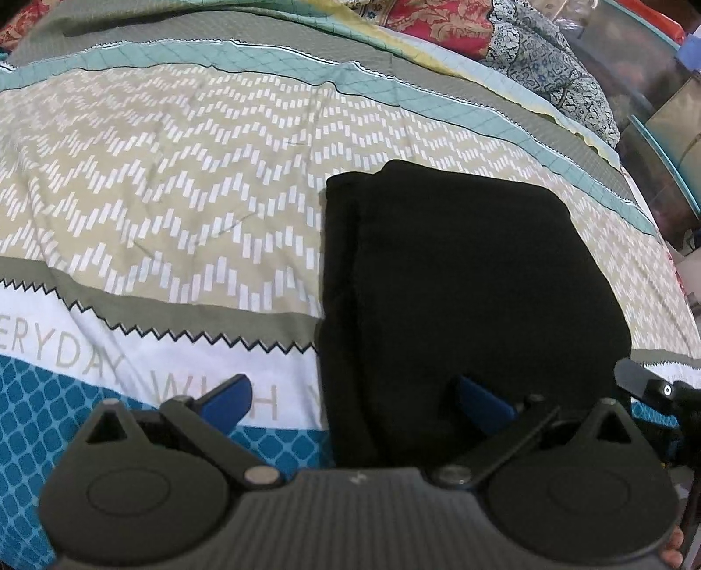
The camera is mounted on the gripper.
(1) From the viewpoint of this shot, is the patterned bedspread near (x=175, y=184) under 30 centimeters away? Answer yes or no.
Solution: Yes.
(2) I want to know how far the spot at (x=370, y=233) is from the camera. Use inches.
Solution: 7.1 inches.
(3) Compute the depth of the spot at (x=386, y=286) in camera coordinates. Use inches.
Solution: 6.5 inches.
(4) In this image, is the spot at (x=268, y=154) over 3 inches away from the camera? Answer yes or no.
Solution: Yes.
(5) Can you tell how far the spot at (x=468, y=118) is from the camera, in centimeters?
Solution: 35.0 centimeters.
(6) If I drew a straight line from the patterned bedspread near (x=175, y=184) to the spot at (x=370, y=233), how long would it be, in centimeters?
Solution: 12.8 centimeters.
